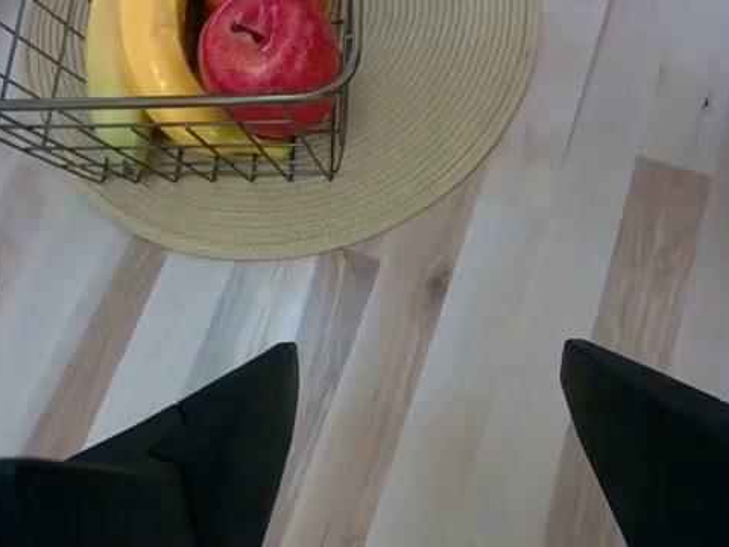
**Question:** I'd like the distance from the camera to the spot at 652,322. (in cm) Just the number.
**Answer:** 28.2

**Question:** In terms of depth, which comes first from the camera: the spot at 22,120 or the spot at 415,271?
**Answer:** spot at 415,271

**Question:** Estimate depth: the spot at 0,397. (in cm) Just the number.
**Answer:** 30.7

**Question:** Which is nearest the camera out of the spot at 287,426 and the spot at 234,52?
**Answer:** spot at 287,426

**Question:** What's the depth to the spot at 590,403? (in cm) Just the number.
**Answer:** 9.2

